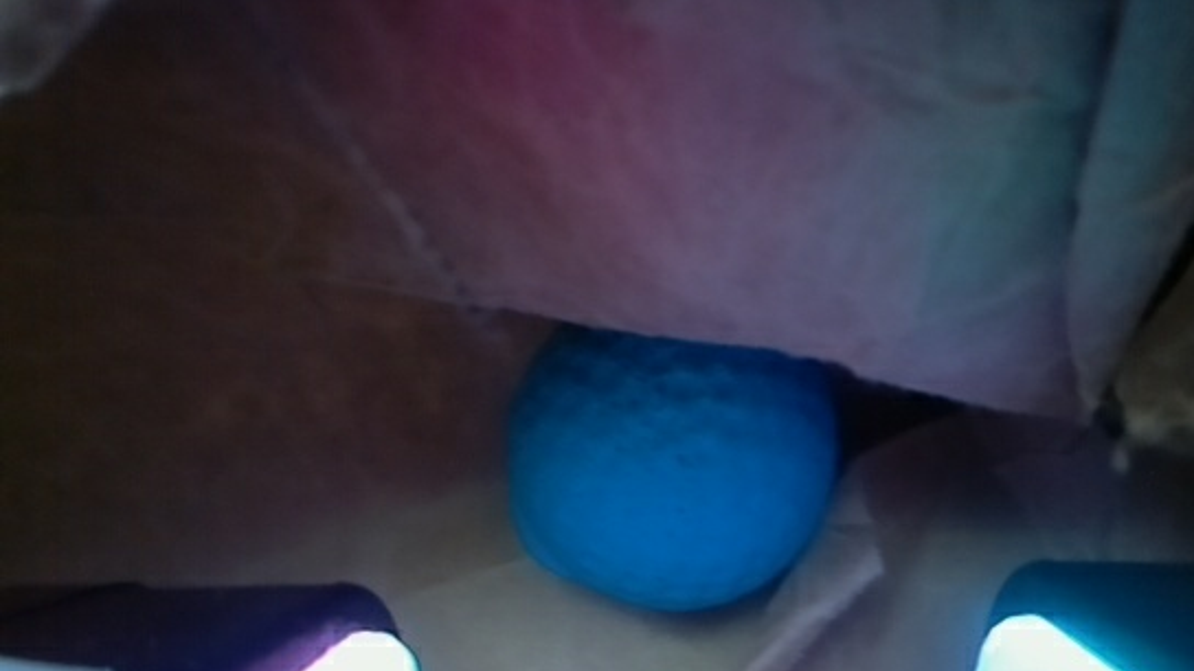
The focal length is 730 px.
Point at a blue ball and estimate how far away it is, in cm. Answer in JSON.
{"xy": [670, 463], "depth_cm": 8.3}
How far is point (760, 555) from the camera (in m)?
0.087
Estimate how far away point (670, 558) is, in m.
0.084
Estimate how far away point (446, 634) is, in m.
0.101
